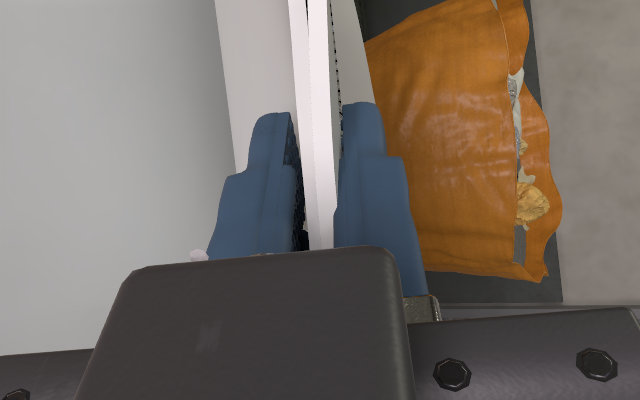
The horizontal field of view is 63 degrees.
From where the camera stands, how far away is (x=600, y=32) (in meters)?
2.856

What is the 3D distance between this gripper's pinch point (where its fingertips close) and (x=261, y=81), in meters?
0.069

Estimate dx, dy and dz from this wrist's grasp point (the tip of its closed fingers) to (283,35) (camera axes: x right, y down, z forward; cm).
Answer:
(-1.3, -3.7, 0.9)

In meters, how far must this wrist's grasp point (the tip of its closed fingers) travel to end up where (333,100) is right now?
0.037

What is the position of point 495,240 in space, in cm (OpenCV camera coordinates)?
(43.6, 10.1, 128.7)

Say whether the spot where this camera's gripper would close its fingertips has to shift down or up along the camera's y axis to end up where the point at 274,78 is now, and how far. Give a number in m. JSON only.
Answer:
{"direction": "up", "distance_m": 0.029}

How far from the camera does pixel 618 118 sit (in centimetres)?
283.6

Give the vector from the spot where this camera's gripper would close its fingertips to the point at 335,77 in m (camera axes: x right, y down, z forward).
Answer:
(0.003, -0.015, -0.027)

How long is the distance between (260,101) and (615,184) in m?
3.111

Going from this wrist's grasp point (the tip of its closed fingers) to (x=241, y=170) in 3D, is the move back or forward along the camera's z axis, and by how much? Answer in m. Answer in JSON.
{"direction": "forward", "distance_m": 0.142}

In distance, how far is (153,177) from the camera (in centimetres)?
35.1

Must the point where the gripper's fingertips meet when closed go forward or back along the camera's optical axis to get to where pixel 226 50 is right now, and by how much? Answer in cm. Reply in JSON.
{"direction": "forward", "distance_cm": 12.6}

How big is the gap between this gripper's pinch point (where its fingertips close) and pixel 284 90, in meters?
0.037

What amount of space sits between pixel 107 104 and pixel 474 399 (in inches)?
12.24

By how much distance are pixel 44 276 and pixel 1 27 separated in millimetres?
131

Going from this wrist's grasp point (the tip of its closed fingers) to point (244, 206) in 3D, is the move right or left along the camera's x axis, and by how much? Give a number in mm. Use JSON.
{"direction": "left", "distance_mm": 18}

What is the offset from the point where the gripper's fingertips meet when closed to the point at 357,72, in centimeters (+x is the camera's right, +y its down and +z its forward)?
(4.7, -14.6, 50.3)

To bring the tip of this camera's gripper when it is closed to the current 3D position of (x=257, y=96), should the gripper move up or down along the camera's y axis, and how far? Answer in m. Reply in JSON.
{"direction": "up", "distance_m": 0.029}

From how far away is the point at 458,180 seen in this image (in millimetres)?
1227

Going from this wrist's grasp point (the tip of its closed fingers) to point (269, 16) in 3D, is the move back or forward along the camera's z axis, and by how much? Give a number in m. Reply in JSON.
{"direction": "forward", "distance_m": 0.023}
